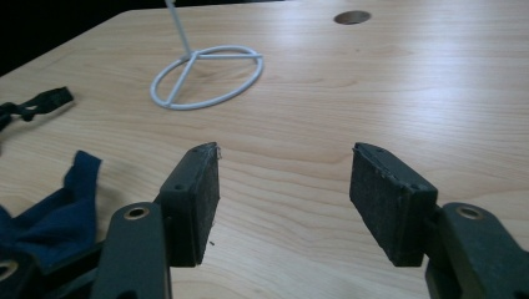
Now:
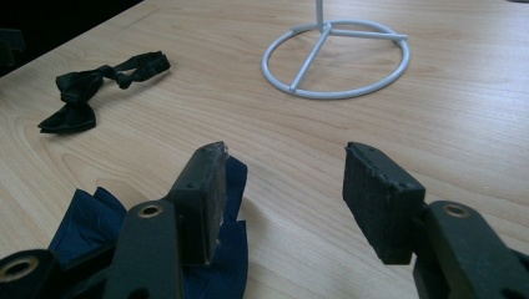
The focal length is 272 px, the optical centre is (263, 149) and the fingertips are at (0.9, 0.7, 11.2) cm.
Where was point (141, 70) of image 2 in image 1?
[44, 104]
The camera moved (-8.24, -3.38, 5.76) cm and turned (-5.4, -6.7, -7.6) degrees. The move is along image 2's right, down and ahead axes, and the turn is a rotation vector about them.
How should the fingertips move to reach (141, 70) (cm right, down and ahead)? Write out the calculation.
In image 1: (44, 104)
Lens distortion: small
Without the rotation = (44, 104) rotated by (5.4, 6.7, 7.6) degrees = (96, 57)
Shift in x = 96 − 141 = -45 px
Pixels from centre = 96 − 263 = -167 px
Depth = (focal length × move right − pixels from centre × move ahead) ÷ shift = (272 × (-8.24) − (-167) × 5.76) ÷ (-45) = (-2241.28 − (-961.92)) ÷ (-45) = -1279.36 ÷ (-45) = 28.4 cm
Right of the camera = (x − centre x) × depth ÷ focal length = (141 − 263) × 28.4 ÷ 272 = -12.7 cm
Down from the camera = (y − centre y) × depth ÷ focal length = (70 − 149) × 28.4 ÷ 272 = -8.2 cm
From the fingertips = (right, down, depth) − fingertips = (-12.7, -8.2, 28.4) − (0.9, 0.7, 11.2) = (-13.6, -8.9, 17.2) cm
Between the fingers? no
